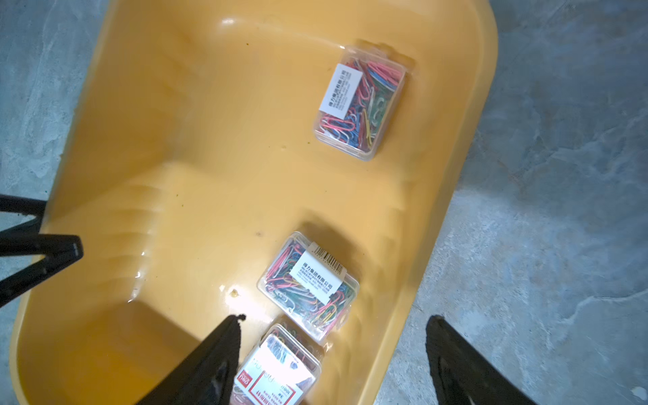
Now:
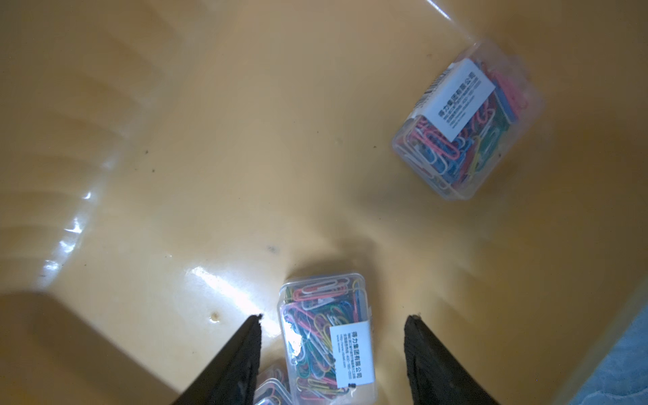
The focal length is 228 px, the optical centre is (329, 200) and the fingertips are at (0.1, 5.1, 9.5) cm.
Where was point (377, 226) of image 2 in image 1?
[323, 196]
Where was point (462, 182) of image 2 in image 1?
[366, 143]
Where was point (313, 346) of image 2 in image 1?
[294, 293]
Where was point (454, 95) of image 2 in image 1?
[336, 89]
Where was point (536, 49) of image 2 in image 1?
[392, 36]
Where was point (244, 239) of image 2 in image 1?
[241, 233]
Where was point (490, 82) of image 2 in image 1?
[358, 71]
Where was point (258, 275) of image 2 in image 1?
[254, 255]
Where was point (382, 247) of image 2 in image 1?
[332, 211]
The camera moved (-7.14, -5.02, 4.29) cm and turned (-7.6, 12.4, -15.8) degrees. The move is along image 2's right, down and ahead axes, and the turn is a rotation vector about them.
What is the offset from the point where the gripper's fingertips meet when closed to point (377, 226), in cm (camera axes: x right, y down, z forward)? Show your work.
In image 1: (323, 196)
Lens distortion: small
With the camera's turn undone = (323, 196) rotated by (7.6, -12.4, 15.8) degrees = (278, 157)
Parallax in x = 278 − 377 = -99 px
Pixels from centre = 278 − 329 = -51 px
Depth = (focal length × move right − pixels from centre × move ahead) / parallax = (228 × (-7.14) − (-51) × 4.29) / (-99) = (-1627.92 − (-218.79)) / (-99) = -1409.13 / (-99) = 14.2 cm
Right of the camera = (x − centre x) × depth / focal length = (377 − 329) × 14.2 / 228 = 3.0 cm
Down from the camera = (y − centre y) × depth / focal length = (226 − 200) × 14.2 / 228 = 1.6 cm
From the fingertips = (right, down, depth) − fingertips = (3.0, 1.6, 14.2) − (0.1, 5.1, 9.5) = (2.9, -3.5, 4.7) cm
Between the fingers? no
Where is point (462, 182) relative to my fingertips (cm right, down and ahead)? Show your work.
In image 1: (366, 143)
Lens distortion: small
With the camera's turn undone = (366, 143) rotated by (7.6, -12.4, 15.8) degrees = (336, 117)
Parallax in x = 336 − 462 = -126 px
Pixels from centre = 336 − 329 = 7 px
Depth = (focal length × move right − pixels from centre × move ahead) / parallax = (228 × (-7.14) − 7 × 4.29) / (-126) = (-1627.92 − 30.03) / (-126) = -1657.95 / (-126) = 13.2 cm
Right of the camera = (x − centre x) × depth / focal length = (462 − 329) × 13.2 / 228 = 7.7 cm
Down from the camera = (y − centre y) × depth / focal length = (182 − 200) × 13.2 / 228 = -1.0 cm
From the fingertips = (right, down, depth) − fingertips = (7.7, -1.0, 13.2) − (0.1, 5.1, 9.5) = (7.6, -6.1, 3.7) cm
Between the fingers? no
